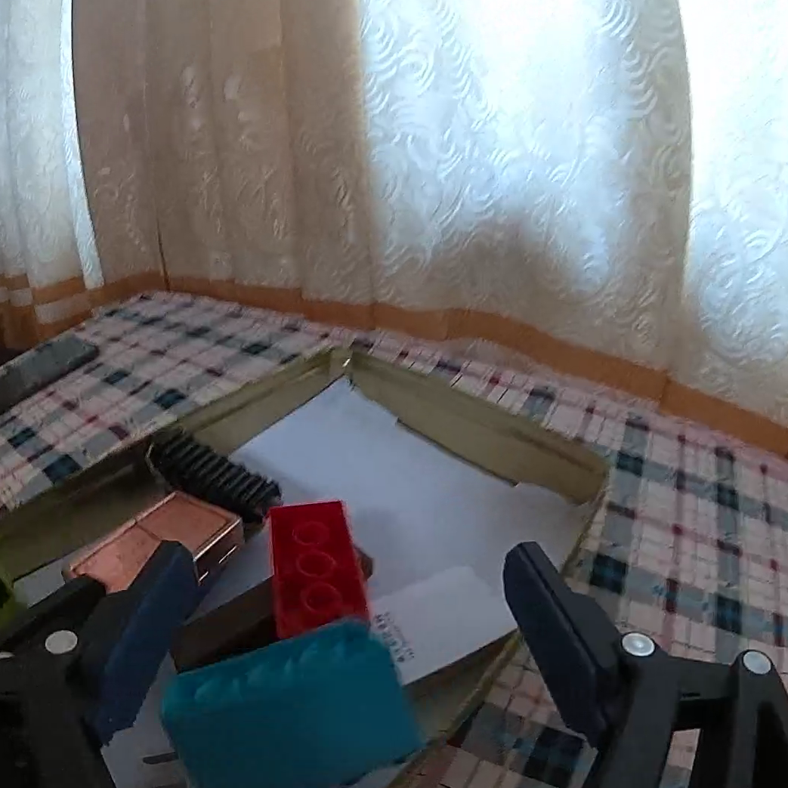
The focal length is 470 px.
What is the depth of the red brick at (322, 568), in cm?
17.1
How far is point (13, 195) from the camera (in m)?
0.54
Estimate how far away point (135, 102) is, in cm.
42.3
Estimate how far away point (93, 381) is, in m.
0.39
